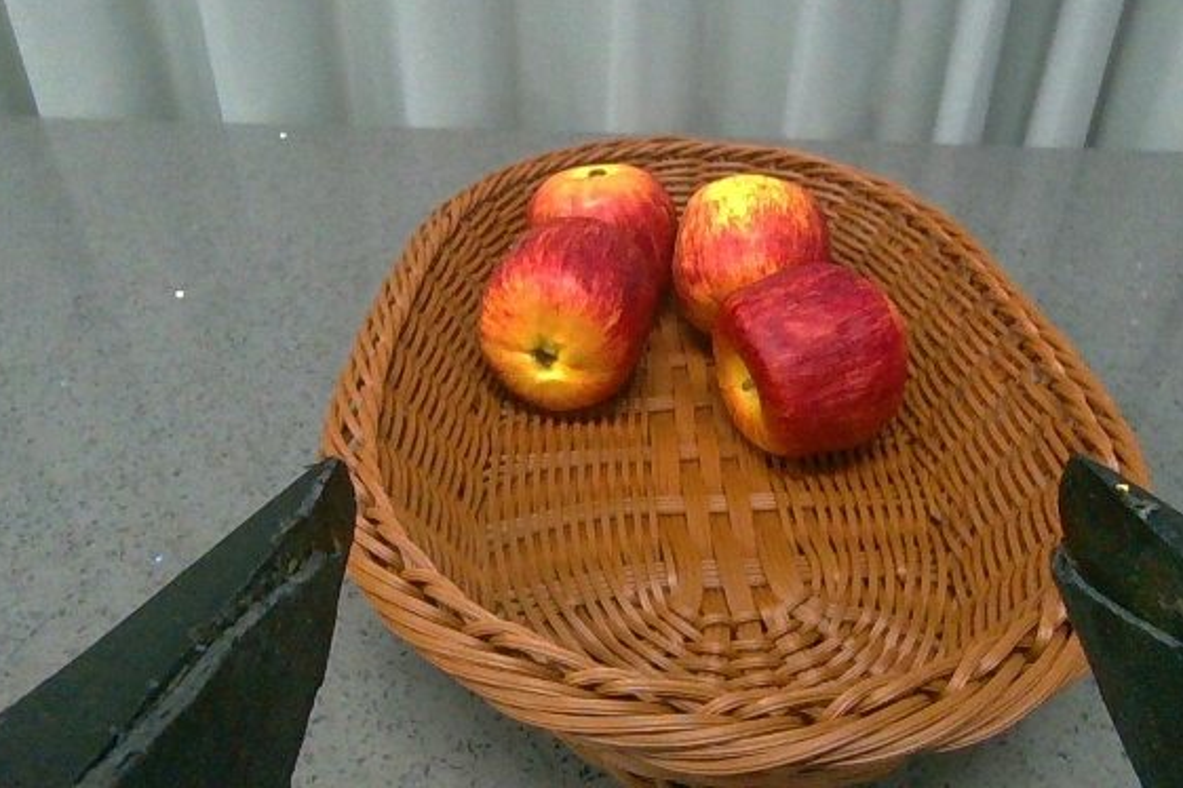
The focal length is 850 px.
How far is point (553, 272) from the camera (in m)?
0.31
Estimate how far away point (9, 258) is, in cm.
47.0
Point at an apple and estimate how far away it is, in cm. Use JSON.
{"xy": [808, 340], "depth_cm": 28.3}
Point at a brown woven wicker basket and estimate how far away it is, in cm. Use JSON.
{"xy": [709, 609], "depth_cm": 25.7}
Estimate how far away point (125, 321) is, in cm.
41.4
